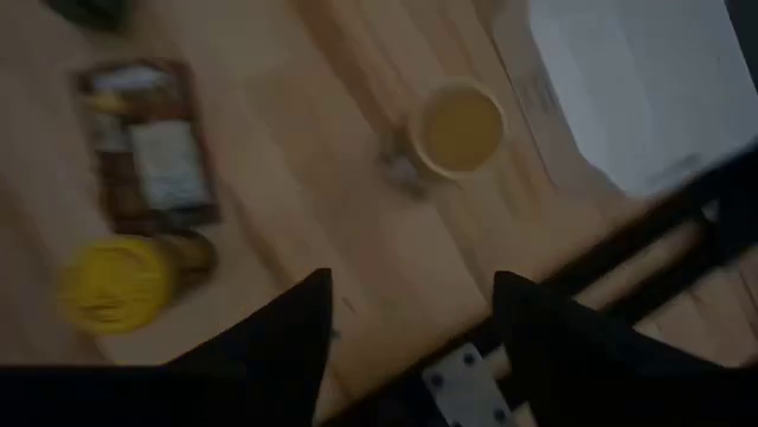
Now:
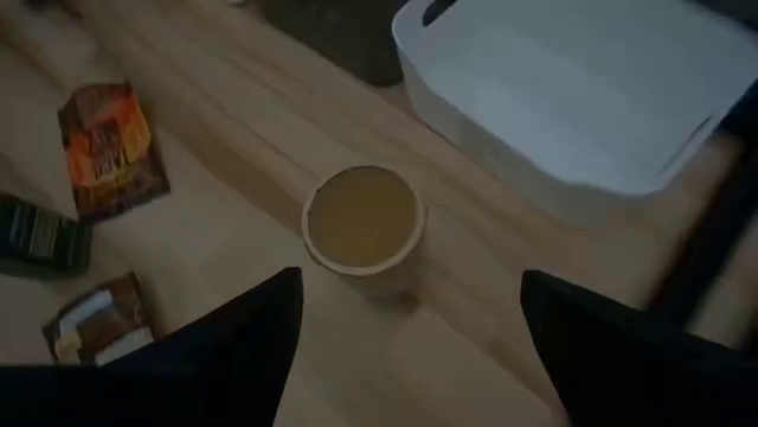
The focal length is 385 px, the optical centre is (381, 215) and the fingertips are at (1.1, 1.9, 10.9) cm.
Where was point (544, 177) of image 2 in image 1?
[575, 151]
